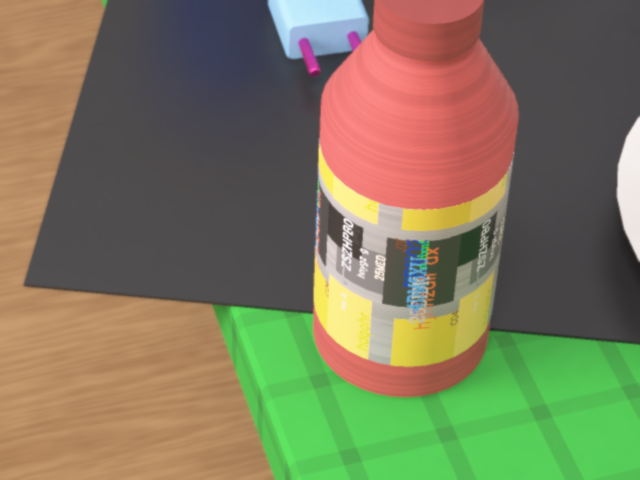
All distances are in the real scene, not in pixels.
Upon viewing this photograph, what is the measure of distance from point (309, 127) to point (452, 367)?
0.131 m

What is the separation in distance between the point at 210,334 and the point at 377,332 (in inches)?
48.87

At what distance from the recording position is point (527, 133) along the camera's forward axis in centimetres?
67.6

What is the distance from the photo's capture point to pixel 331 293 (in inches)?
22.45

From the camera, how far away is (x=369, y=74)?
0.517 meters

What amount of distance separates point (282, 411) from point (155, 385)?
3.879ft

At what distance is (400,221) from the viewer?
531 millimetres

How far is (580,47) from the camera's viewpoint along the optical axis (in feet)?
2.333

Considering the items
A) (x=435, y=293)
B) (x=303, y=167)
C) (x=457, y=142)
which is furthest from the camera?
(x=303, y=167)

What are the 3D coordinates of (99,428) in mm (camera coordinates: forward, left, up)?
(1715, 204, -175)

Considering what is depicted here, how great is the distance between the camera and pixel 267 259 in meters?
0.627

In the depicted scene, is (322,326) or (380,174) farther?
(322,326)

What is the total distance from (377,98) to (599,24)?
0.755 feet

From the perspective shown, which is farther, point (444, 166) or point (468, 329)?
point (468, 329)

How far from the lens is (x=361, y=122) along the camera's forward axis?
1.705 feet

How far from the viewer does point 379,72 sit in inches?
20.26

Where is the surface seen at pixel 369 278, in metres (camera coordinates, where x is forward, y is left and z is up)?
(0.552, -0.015, -0.011)
